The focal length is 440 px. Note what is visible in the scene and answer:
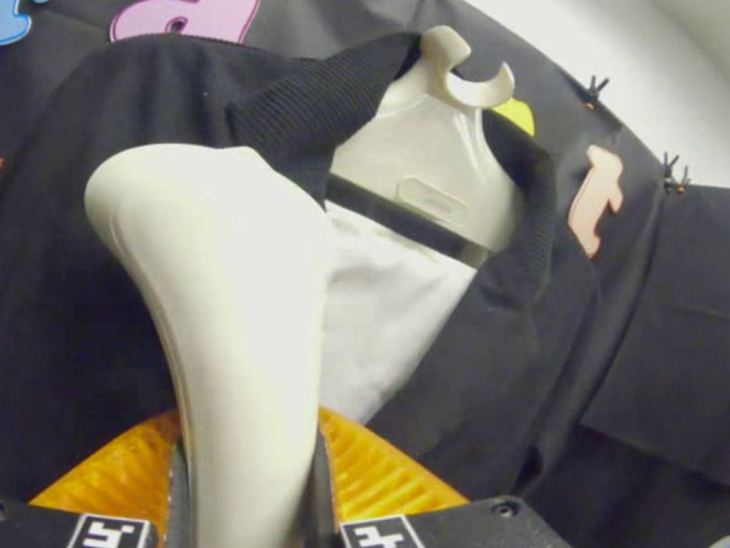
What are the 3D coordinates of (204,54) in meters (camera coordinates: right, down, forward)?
(-0.076, -0.130, 0.188)

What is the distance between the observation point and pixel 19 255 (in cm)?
15.0

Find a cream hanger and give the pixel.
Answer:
(447, 134)

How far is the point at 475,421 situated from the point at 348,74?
0.213m

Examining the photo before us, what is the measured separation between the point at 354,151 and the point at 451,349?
0.394 feet

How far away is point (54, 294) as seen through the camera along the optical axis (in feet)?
0.493

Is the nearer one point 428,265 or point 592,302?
point 428,265

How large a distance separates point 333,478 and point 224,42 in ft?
0.773

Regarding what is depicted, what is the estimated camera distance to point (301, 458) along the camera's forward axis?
0.105m

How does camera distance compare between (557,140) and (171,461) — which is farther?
(557,140)

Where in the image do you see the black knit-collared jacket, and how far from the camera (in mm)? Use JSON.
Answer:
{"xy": [85, 282], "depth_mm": 155}

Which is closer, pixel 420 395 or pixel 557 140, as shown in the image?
pixel 420 395

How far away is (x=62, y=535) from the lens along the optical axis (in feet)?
0.168

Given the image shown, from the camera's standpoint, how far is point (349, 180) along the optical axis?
0.204 m

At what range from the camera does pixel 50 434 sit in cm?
14.5

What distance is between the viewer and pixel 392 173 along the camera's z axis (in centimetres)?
21.2

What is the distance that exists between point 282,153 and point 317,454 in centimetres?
13.9

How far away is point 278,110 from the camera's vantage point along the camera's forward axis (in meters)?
0.181

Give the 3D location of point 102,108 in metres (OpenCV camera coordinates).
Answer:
(-0.120, -0.090, 0.166)
